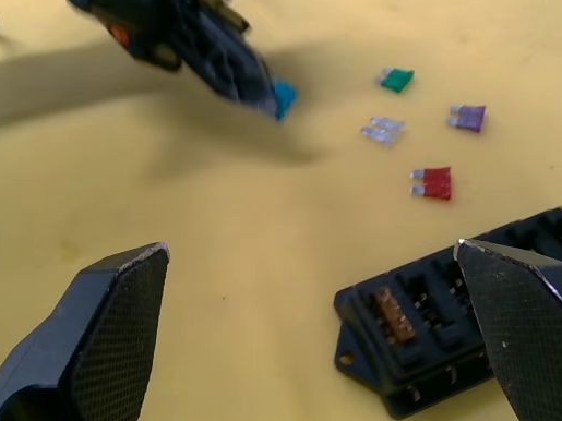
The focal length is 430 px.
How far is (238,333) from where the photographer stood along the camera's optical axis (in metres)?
0.17

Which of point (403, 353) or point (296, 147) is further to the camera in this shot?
point (296, 147)

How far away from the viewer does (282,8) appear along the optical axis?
33.2cm

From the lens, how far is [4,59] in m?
0.32

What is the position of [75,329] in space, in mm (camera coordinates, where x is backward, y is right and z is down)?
(-63, -31, 18)

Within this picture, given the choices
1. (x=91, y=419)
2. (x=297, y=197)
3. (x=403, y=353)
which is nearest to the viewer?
(x=91, y=419)

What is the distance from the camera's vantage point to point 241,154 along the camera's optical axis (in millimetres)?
236

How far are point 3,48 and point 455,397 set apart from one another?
1.241 ft

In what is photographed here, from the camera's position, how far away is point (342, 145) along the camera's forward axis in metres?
0.24

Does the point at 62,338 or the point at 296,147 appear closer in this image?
the point at 62,338

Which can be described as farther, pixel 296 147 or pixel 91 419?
pixel 296 147

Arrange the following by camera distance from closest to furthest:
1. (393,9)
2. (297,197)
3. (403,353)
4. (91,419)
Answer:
1. (91,419)
2. (403,353)
3. (297,197)
4. (393,9)

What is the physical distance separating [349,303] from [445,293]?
1.30 inches

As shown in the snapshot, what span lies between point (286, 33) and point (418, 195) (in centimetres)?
16.9

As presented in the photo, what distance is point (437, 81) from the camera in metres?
0.27

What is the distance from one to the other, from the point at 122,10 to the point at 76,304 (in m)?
0.18

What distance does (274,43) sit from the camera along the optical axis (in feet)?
1.00

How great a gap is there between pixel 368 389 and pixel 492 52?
0.761ft

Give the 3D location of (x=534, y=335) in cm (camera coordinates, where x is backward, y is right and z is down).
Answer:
(-7.6, 4.6, 2.3)

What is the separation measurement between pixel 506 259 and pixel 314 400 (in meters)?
0.10

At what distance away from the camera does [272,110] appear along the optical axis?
8.88 inches

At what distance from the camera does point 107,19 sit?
0.683ft

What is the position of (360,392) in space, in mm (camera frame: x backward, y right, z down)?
(-157, 30, 68)
